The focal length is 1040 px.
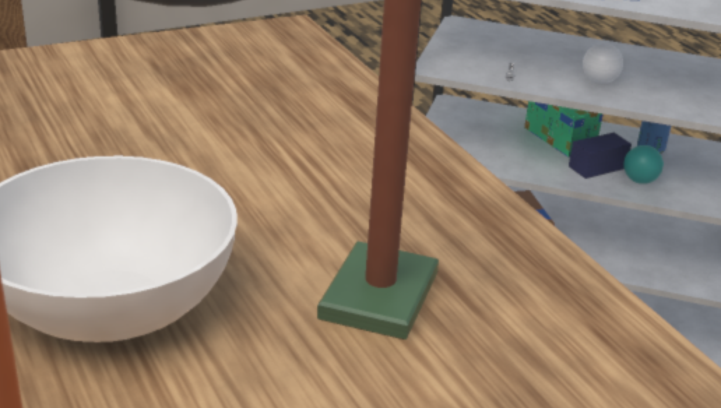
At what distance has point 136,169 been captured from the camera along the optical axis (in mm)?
705

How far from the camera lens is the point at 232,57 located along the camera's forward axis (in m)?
1.014

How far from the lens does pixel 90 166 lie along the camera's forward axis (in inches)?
27.56

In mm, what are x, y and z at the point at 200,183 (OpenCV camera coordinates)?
(-105, -13, 688)

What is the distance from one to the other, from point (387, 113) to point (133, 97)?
38.5 centimetres

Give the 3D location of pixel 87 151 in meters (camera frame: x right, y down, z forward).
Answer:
(-0.216, -0.041, 0.838)

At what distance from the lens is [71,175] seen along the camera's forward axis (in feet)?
2.288

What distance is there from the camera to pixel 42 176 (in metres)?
0.686

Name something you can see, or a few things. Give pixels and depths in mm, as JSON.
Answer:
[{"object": "bowl", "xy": [109, 245], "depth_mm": 705}]

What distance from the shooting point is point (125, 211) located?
71.0 cm

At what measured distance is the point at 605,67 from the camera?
169.9 cm

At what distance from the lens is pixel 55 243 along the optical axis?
0.691 m
